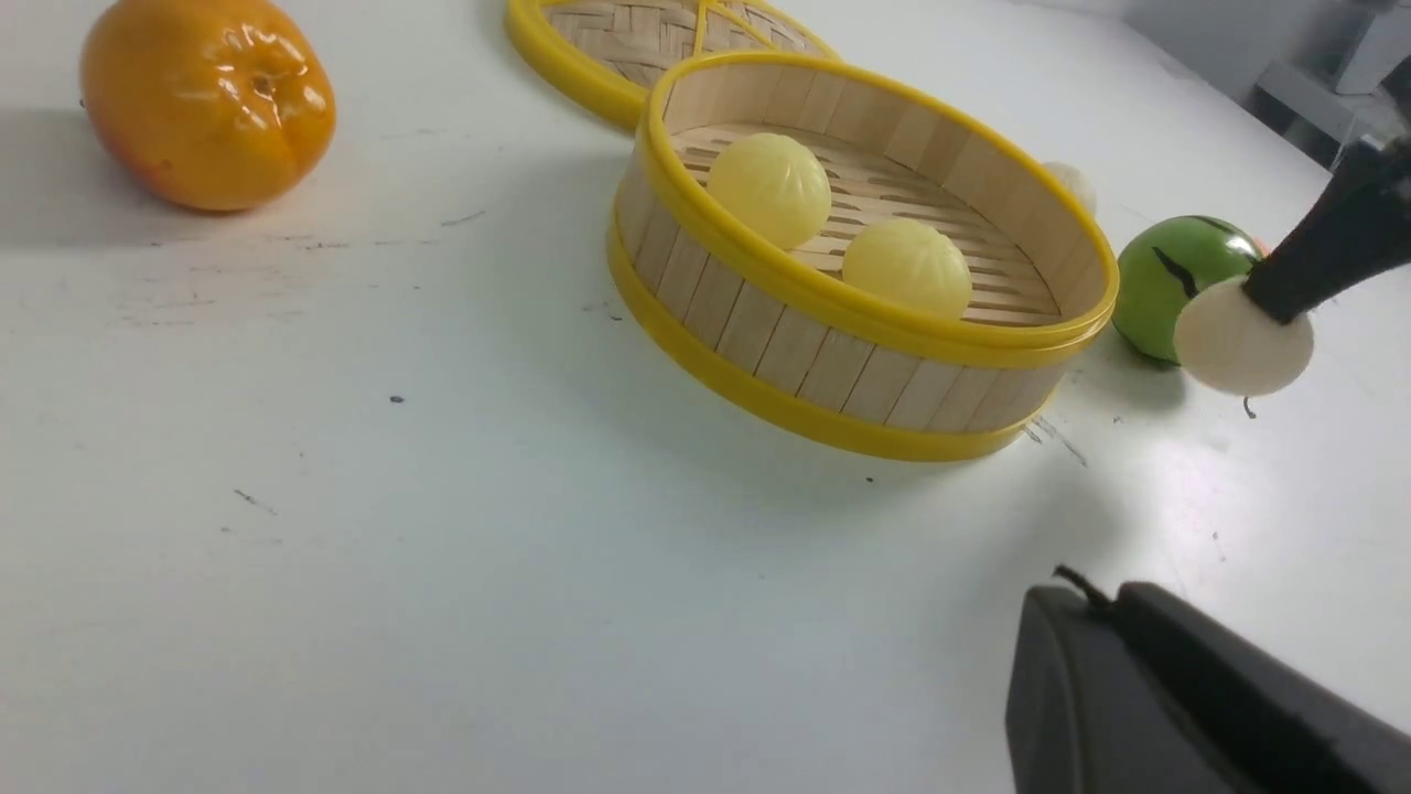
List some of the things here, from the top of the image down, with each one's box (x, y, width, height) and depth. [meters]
orange pumpkin: [80, 0, 256, 212], 0.330 m
round bamboo basket: [608, 53, 510, 407], 0.370 m
pale yellow ball: [707, 133, 125, 117], 0.415 m
green apple: [1113, 216, 149, 148], 0.486 m
pale yellow ball: [842, 219, 130, 101], 0.405 m

